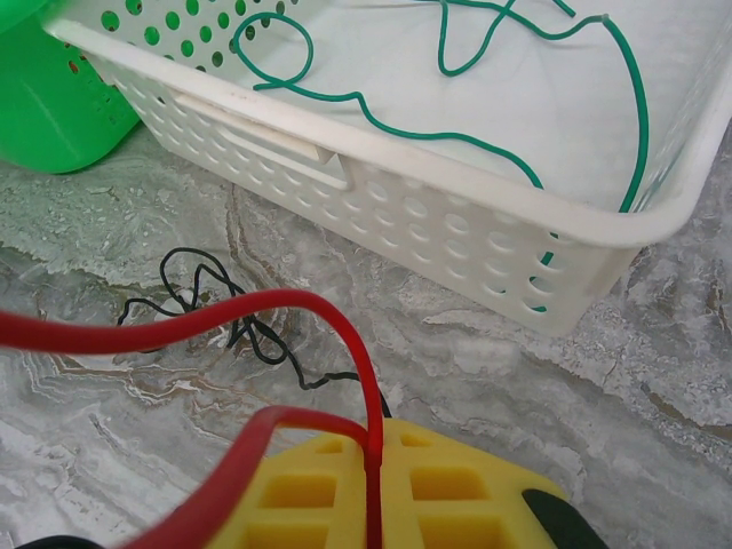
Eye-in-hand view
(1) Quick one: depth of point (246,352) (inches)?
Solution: 7.2
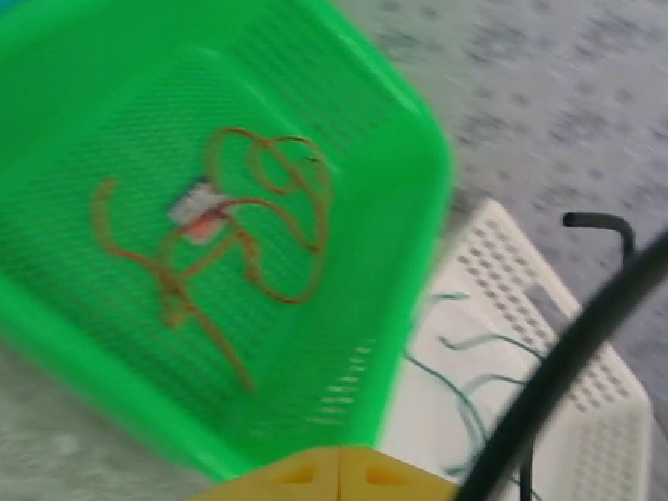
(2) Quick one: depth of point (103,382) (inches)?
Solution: 8.6
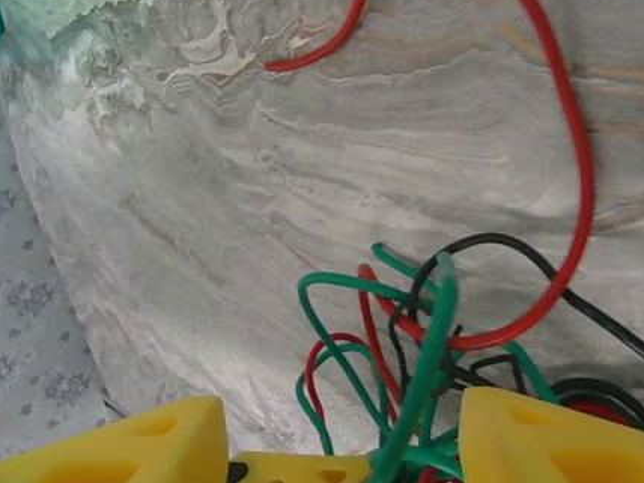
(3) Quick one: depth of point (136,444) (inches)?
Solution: 3.0
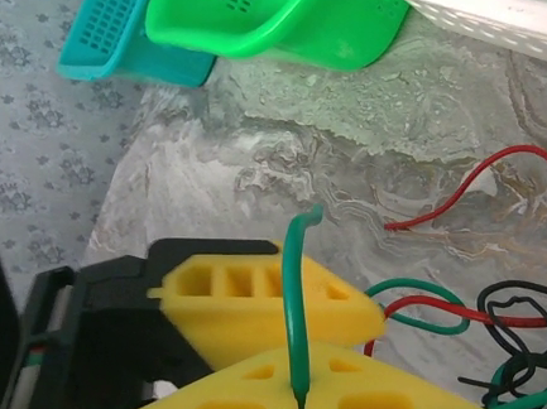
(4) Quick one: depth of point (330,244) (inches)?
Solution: 12.5
